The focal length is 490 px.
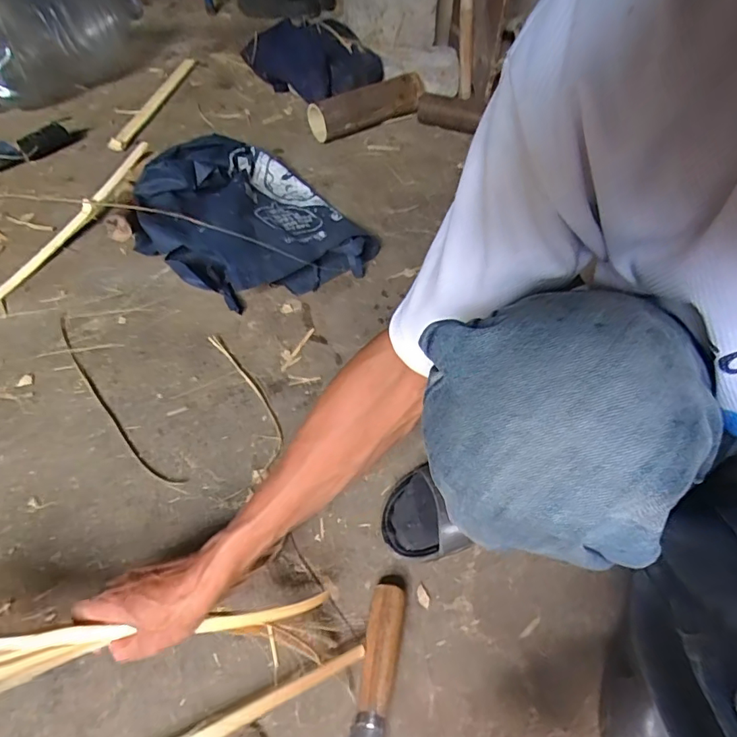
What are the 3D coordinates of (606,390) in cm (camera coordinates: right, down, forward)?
(8.5, 0.8, 17.5)

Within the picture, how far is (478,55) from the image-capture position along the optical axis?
1.160 metres

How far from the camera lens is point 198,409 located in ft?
2.225

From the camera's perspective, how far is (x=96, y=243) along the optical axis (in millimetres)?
884

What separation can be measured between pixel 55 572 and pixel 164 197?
0.645 meters

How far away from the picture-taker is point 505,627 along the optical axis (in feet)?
1.705

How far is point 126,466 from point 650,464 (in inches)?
24.22

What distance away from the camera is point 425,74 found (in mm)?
1173

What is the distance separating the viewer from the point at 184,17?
1.522 m

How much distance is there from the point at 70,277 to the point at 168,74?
2.626 feet

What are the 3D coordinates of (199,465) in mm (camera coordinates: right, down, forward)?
(-217, 124, 628)

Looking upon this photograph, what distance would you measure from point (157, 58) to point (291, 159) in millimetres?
629

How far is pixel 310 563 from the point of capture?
1.831 feet

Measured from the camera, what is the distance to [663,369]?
0.180 m

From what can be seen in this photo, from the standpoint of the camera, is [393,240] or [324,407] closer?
[324,407]

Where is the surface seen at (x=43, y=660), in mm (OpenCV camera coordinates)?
(-278, 250, 419)

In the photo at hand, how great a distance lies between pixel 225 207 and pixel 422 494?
0.610 metres

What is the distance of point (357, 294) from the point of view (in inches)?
32.85

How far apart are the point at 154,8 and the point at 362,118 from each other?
924 mm

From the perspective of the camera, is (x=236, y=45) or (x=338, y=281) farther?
(x=236, y=45)

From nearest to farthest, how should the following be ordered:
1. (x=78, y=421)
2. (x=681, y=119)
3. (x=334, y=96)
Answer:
(x=681, y=119) → (x=78, y=421) → (x=334, y=96)

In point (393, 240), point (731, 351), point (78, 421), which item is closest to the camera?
point (731, 351)

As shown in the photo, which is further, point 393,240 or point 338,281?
point 393,240
